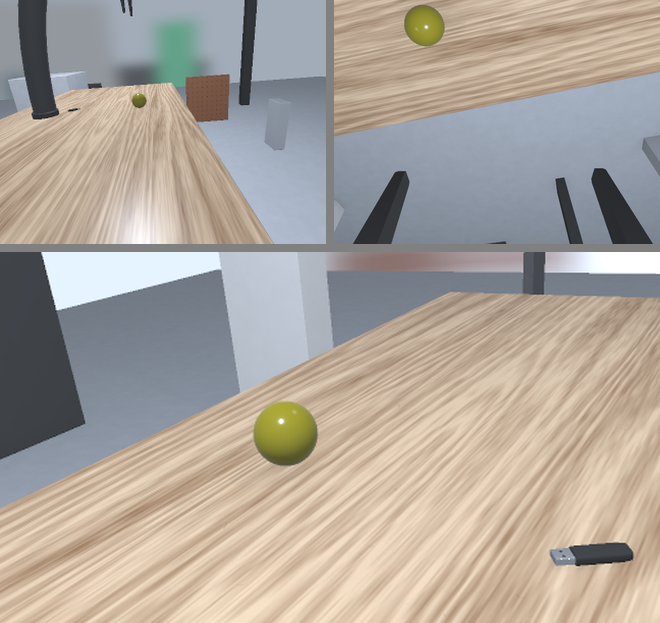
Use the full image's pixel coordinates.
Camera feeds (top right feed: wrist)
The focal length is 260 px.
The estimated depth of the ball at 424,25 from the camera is 35.8cm.
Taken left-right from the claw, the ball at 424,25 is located 9.8cm to the left.
